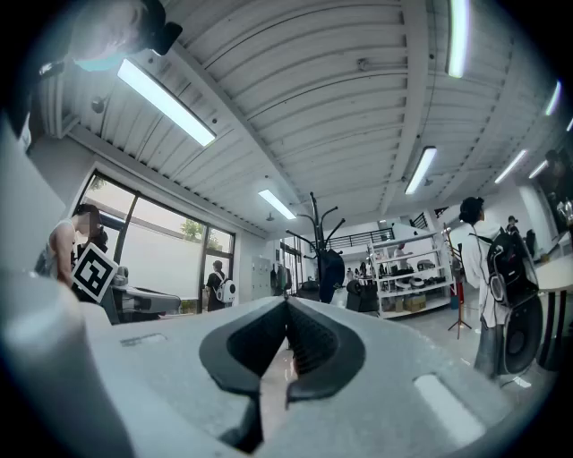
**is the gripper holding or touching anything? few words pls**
unclear, a pale strip shows between the jaws

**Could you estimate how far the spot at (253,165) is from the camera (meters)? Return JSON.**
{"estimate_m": 1.89}

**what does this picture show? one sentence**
A fisheye view from a gripper camera of an indoor space with a coat stand, shelves, large windows, ceiling lights and several people standing around.

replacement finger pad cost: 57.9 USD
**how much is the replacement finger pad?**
57.9 USD

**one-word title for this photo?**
Workshop

